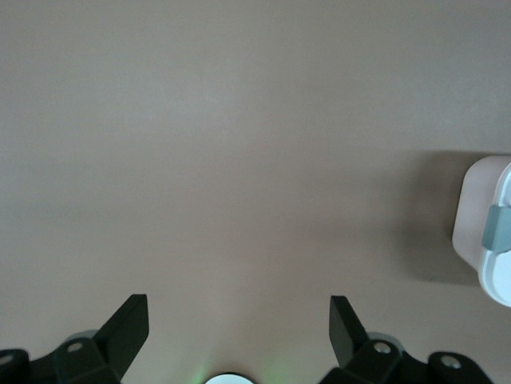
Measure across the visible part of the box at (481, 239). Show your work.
Real size ~ 20.9 cm
Opposite edges: (481, 159), (481, 285)
Size in the image = 285 - 159 = 126 px
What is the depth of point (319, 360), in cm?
66.4
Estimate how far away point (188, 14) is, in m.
0.551
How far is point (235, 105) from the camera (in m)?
0.575
